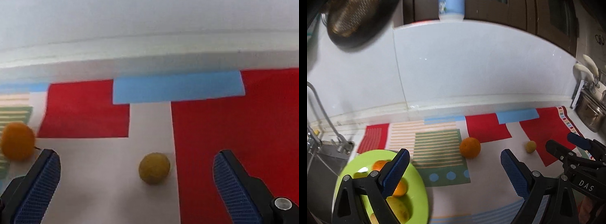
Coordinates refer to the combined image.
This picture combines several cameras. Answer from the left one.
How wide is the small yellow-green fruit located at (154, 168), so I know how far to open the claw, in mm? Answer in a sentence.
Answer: The width across the small yellow-green fruit located at (154, 168) works out to 27mm.
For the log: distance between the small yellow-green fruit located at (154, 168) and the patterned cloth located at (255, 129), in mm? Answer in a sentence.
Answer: In the real scene, the small yellow-green fruit located at (154, 168) and the patterned cloth located at (255, 129) are separated by 118mm, point to point.
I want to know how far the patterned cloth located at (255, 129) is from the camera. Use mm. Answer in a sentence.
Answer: Looking through the camera, the patterned cloth located at (255, 129) is about 238mm away.
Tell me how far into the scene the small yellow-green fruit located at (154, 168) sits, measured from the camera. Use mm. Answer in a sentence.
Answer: The distance between the lens and the small yellow-green fruit located at (154, 168) is 201mm.
